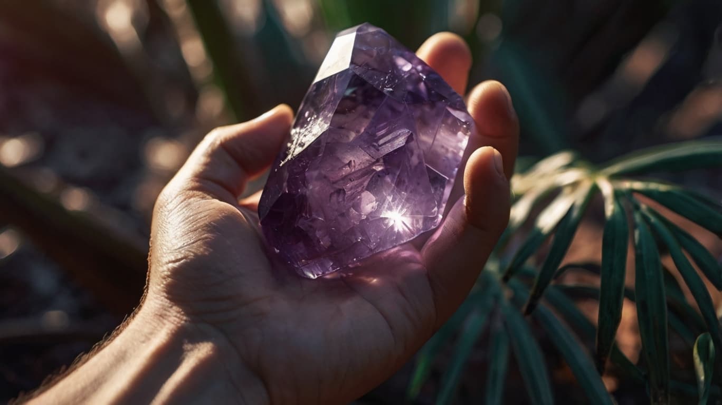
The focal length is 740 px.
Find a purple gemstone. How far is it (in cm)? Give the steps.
Position in the image: (364, 156)
Endpoints: (302, 273), (414, 54)
Span in the image = √((414 − 302)² + (273 − 54)²) = 246 px
Physical span ≈ 8.8 cm
Distance from the camera = focal length × physical span ÷ span in the image = 740 × 8.8 ÷ 246 = 26.5 cm
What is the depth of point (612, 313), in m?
0.235
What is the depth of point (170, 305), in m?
0.255
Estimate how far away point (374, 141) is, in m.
0.263
